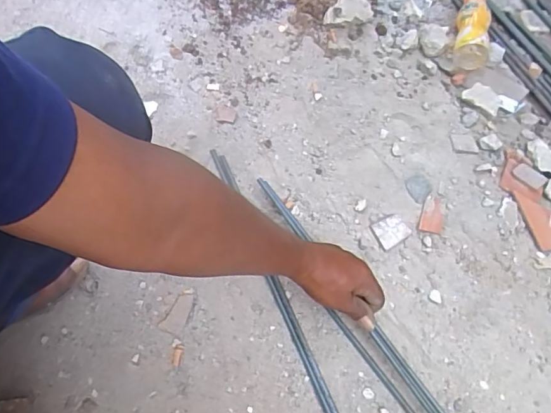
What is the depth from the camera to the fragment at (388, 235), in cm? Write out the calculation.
Opposite edges: (377, 241), (405, 222)
Real size across the line of sight: about 5.0 cm
Apparent size = sqrt((405 - 377)^2 + (241 - 222)^2) = 34 px
Focal length: about 470 px
Depth = focal length * real size / apparent size = 470 * 5.0 / 34 = 69.1 cm
